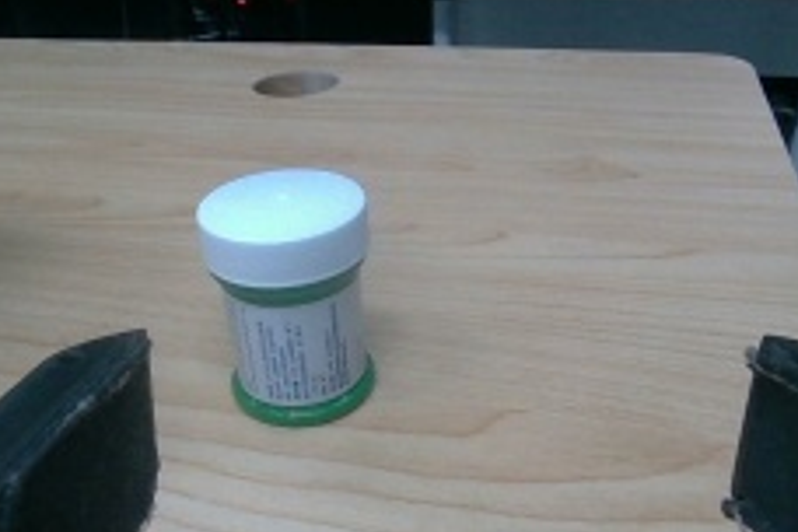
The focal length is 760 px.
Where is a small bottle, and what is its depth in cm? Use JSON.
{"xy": [285, 232], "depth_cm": 16.8}
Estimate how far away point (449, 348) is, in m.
0.218
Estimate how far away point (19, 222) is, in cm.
30.3
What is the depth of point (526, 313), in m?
0.231
